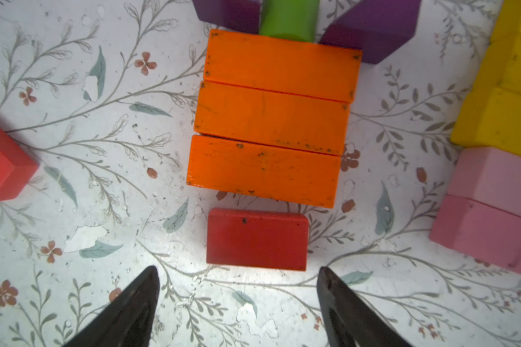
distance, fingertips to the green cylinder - 13cm
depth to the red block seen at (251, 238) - 12cm
